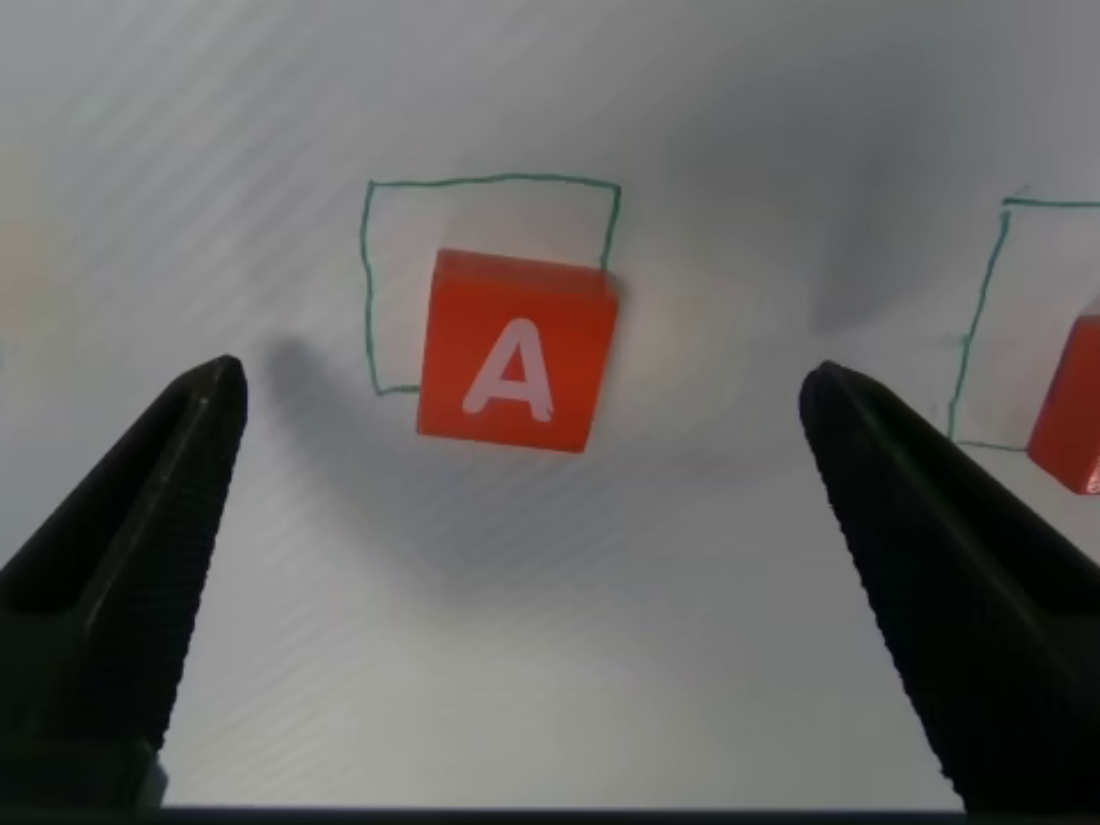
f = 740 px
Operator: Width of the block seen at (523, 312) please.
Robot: 2.9 centimeters
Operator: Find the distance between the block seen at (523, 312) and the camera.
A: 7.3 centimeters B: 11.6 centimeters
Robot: B
